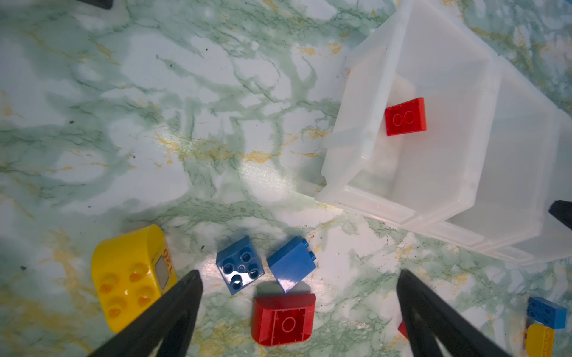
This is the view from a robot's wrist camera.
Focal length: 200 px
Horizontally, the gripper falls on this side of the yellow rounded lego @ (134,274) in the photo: right
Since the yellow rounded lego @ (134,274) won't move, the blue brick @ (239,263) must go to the left in the image to meet it.
